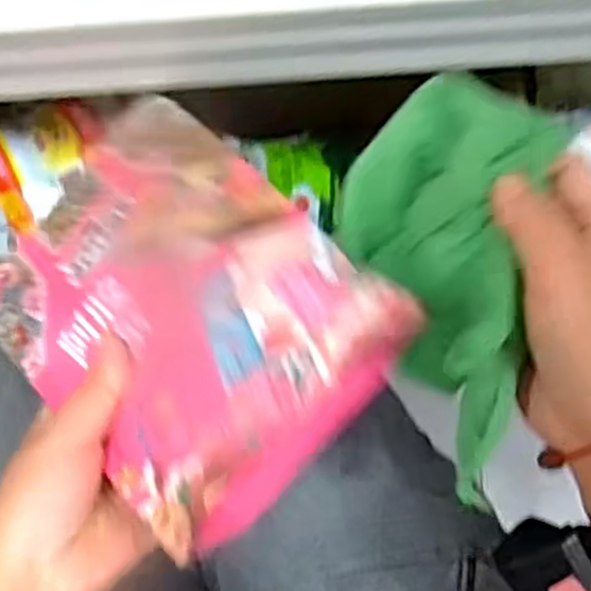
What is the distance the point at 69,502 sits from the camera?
33.5 cm

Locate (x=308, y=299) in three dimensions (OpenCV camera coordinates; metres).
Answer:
(0.004, 0.003, 0.338)

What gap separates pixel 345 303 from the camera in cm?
33.6

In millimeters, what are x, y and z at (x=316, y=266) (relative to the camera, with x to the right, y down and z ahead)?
(8, -10, 350)

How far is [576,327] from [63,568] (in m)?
0.237

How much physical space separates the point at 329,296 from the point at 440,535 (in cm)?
17.6

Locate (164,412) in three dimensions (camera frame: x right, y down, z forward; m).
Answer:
(-0.055, 0.050, 0.339)

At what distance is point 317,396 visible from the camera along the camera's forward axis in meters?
0.320

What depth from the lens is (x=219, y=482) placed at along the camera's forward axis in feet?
1.038

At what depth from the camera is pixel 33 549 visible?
0.324 m

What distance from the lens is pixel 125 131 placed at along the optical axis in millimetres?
443

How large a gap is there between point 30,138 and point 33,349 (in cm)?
23.6

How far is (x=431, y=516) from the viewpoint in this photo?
0.441 m

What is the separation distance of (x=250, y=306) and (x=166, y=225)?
0.070 meters

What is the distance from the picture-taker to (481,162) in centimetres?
37.5

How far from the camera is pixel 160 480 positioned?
335 millimetres
